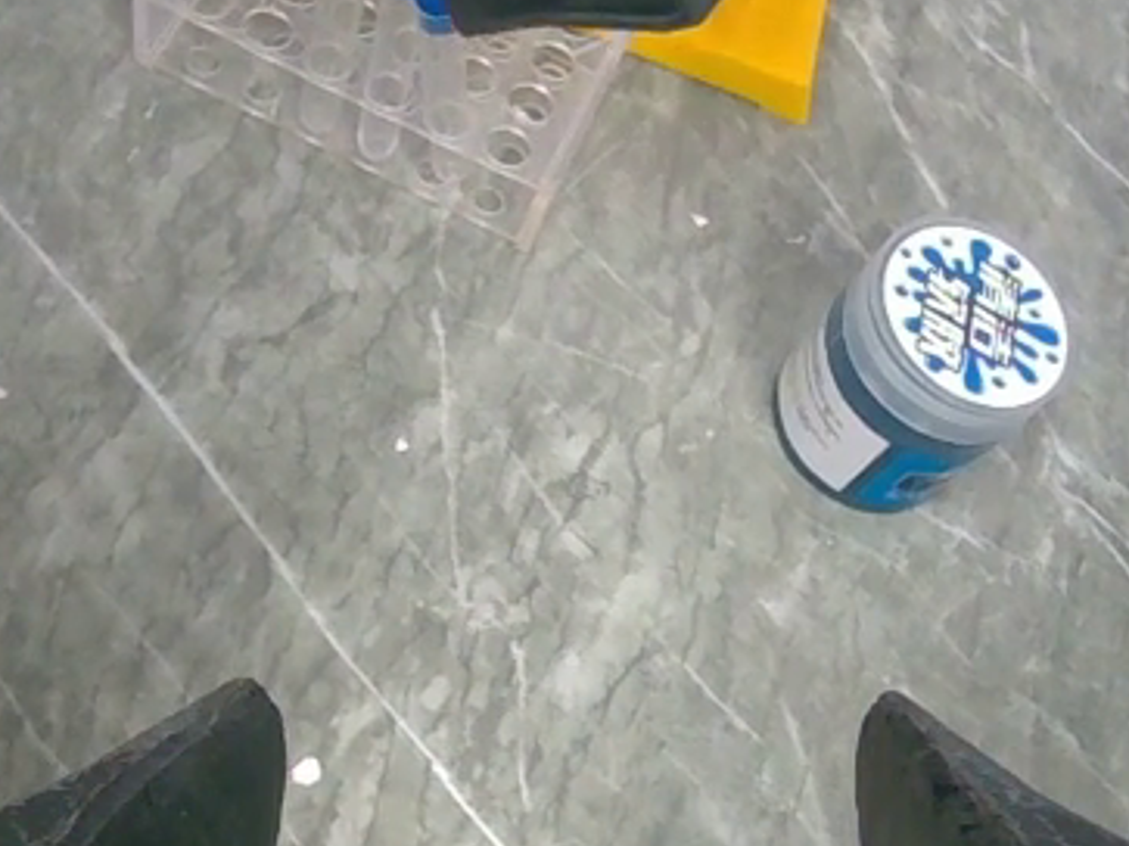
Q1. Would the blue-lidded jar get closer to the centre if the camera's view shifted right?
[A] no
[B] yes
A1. B

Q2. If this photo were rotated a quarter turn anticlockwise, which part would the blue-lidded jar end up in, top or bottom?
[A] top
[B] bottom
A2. A

